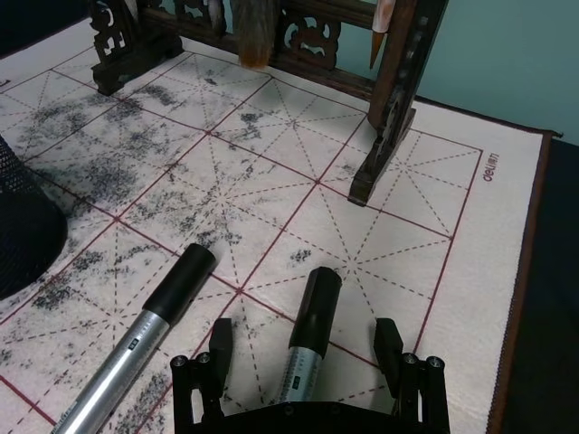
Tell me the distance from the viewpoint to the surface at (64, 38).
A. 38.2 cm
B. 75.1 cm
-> A
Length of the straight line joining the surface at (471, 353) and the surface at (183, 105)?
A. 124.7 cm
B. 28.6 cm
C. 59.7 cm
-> B
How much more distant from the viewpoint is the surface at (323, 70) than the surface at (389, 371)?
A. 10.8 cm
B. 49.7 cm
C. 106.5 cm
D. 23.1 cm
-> A
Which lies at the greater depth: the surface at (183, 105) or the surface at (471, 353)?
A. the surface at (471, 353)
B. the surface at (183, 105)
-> B
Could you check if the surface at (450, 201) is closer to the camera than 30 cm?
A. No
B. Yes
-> B
